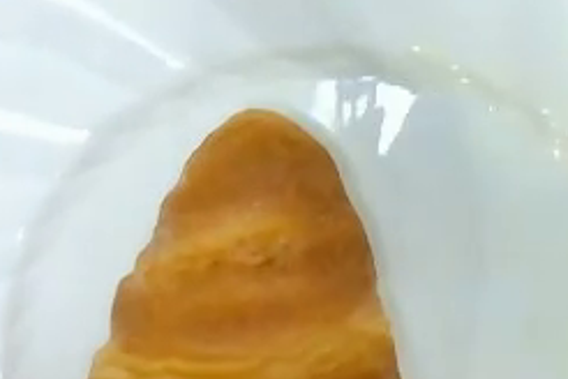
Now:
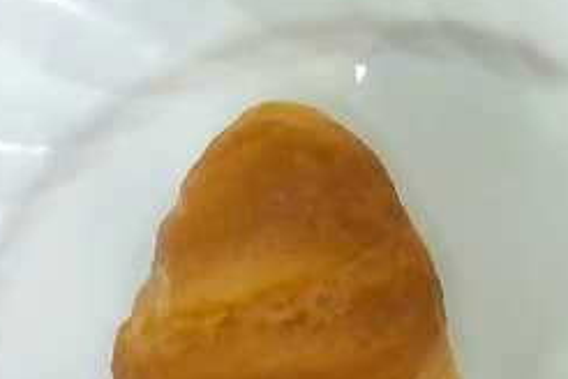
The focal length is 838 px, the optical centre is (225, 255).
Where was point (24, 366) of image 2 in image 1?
[56, 311]
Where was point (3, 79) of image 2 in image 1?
[59, 77]
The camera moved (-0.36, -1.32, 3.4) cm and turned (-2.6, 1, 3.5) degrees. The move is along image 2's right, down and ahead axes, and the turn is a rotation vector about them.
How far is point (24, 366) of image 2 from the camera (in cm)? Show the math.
Match in image 1: (56, 311)
Lens distortion: small
With the camera's turn undone = (56, 311) rotated by (2.6, -1, -3.5) degrees = (44, 284)
Shift in y = 284 - 366 = -82 px
Pixels from centre = 284 - 255 = 29 px
Depth = (focal length × move down - pixels from centre × move ahead) / shift = (838 × (-1.32) - 29 × 3.4) / (-82) = (-1106.16 - 98.6) / (-82) = -1204.76 / (-82) = 14.7 cm
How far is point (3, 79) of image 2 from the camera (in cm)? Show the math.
Match in image 1: (59, 77)
Lens distortion: too large to triangulate
Depth by eye ≈ 12.7 cm
